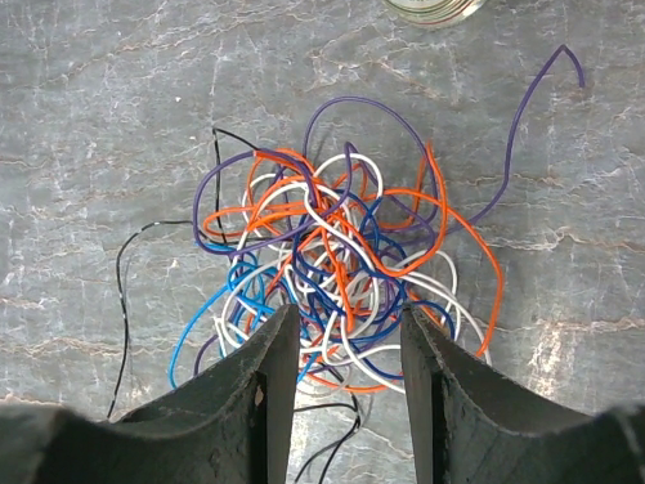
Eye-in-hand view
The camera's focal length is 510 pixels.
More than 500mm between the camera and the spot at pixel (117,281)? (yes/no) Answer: No.
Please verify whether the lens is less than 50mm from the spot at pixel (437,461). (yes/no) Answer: No.
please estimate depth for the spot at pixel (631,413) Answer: About 33mm.
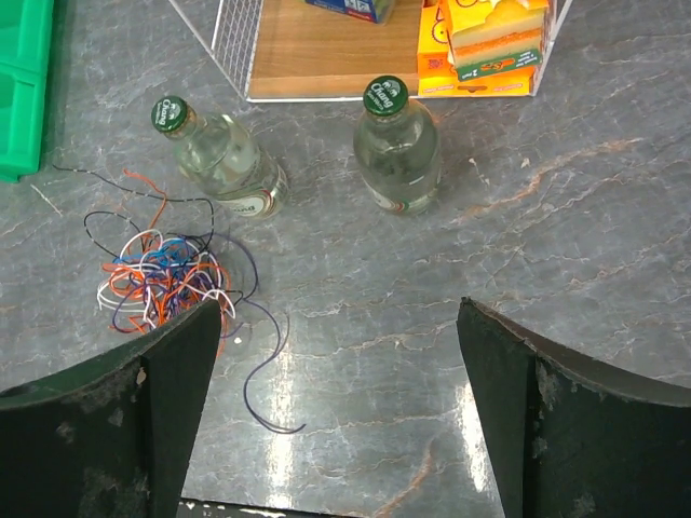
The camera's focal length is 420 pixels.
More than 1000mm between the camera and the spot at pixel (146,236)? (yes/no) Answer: No.
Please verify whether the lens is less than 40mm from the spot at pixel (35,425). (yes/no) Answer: No.
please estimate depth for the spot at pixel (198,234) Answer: About 452mm.
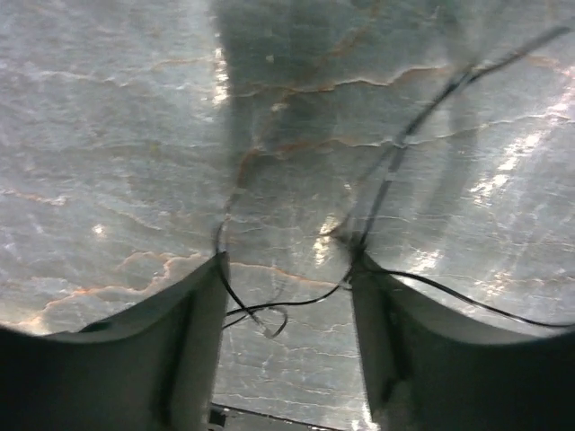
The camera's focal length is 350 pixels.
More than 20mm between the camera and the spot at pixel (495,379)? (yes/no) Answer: Yes.
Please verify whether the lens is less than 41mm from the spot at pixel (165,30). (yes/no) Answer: No.
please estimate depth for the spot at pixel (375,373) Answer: About 107mm.
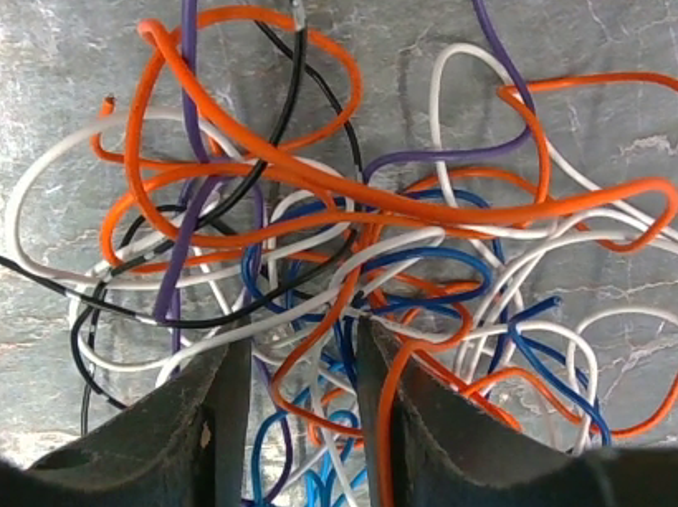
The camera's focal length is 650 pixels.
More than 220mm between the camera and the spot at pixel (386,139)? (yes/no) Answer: No.
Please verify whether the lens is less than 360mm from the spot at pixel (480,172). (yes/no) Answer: Yes.
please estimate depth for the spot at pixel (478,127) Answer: About 152mm.
